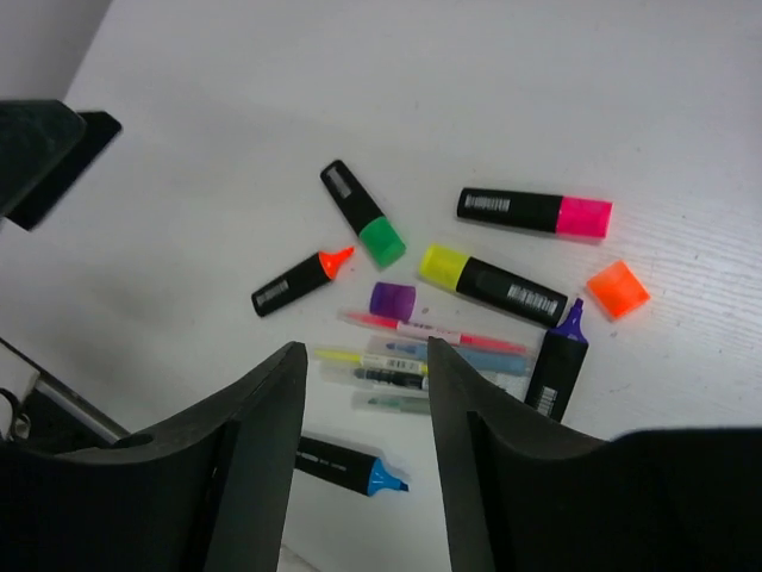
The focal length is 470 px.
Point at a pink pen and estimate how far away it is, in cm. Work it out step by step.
Pixel: (417, 330)
Edges: (340, 316), (527, 351)
Apparent size = sqrt((527 - 340)^2 + (351 - 316)^2) = 190 px
Physical size ≈ 14.5 cm
Depth = focal length * physical size / apparent size = 470 * 14.5 / 190 = 35.9 cm
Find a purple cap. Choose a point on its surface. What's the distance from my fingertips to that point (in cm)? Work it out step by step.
Where the fingertips would meet: pixel (366, 350), depth ≈ 14.9 cm
Purple cap: pixel (393, 300), depth ≈ 35.1 cm
Forward = object depth - fingertip depth = 35.1 - 14.9 = 20.2 cm
Right of the fingertips ≈ 1.3 cm
Down from the fingertips ≈ -1.1 cm
Distance = sqrt(forward^2 + right^2 + down^2) = sqrt(20.2^2 + 1.3^2 + (-1.1)^2) = 20.3 cm
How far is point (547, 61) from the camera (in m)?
0.36
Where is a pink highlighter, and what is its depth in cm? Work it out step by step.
Pixel: (545, 213)
Edges: (459, 200), (609, 221)
Apparent size = sqrt((609 - 459)^2 + (221 - 200)^2) = 151 px
Physical size ≈ 10.3 cm
Depth = focal length * physical size / apparent size = 470 * 10.3 / 151 = 32.1 cm
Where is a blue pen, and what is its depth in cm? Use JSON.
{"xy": [512, 364], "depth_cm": 31.8}
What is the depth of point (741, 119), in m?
0.31
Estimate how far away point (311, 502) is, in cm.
35.4
